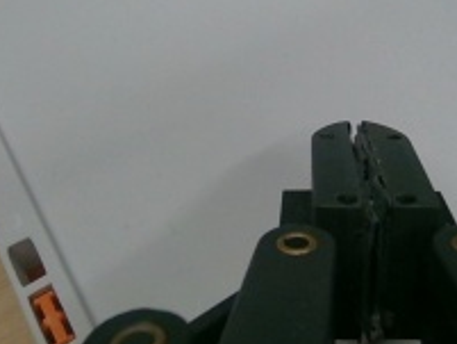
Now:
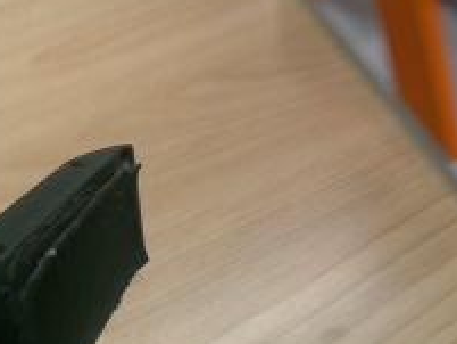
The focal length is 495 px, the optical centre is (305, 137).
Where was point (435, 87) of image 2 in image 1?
out of view
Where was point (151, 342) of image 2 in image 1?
out of view
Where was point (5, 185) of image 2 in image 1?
out of view
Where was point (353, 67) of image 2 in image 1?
hidden
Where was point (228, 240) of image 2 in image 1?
out of view
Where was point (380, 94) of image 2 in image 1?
out of view
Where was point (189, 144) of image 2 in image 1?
out of view
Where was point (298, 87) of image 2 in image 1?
out of view
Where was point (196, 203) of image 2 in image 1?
out of view
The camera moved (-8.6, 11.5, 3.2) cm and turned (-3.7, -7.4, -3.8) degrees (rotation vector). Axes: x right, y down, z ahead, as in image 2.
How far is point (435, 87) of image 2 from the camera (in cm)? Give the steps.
In image 1: out of view, so can't triangulate
Depth by eye ~ 17.7 cm
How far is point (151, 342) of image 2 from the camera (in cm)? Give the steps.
In image 1: out of view, so can't triangulate
Depth by eye ~ 16.7 cm
